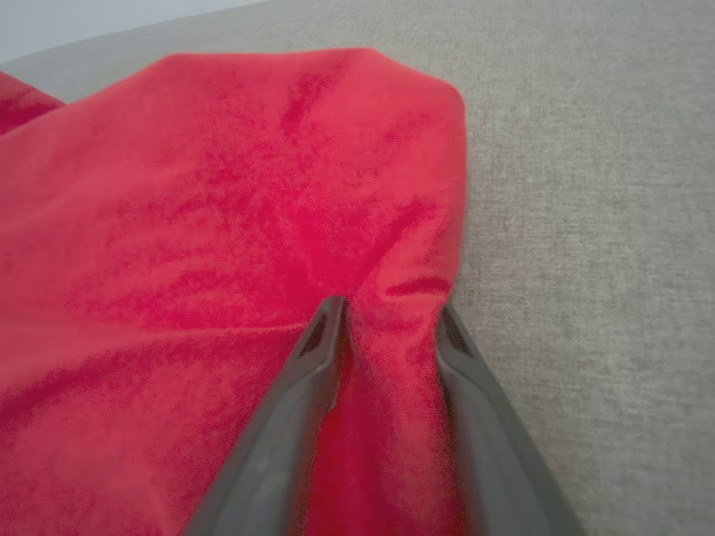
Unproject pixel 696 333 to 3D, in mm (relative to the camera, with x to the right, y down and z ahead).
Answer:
(82, 16, 76)

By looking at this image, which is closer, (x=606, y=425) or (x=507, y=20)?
(x=606, y=425)

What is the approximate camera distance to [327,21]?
0.235 metres

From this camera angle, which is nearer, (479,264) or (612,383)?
(612,383)

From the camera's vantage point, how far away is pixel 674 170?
100 millimetres

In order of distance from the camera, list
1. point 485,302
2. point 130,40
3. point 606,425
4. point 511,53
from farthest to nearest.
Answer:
point 130,40
point 511,53
point 485,302
point 606,425

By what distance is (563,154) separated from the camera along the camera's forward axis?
11.6 centimetres

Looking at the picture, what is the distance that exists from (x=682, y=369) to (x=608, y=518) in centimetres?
3.8

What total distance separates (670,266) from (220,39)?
11.46 inches

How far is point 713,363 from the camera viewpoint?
0.072 metres

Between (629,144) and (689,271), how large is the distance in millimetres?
49

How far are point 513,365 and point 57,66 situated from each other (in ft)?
1.505

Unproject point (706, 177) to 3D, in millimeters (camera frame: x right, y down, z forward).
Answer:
(103, -28, 96)

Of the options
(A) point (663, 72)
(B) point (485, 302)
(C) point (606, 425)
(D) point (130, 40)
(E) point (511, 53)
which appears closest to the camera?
(C) point (606, 425)

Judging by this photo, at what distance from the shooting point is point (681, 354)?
75 mm

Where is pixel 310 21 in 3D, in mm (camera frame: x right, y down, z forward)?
(-28, -155, 242)

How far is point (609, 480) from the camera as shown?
0.224 feet

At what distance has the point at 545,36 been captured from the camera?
15.8 centimetres

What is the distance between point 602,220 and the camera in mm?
99

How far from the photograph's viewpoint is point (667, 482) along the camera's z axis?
0.065 meters

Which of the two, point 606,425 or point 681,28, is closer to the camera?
point 606,425

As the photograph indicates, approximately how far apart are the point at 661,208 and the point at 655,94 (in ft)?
0.176
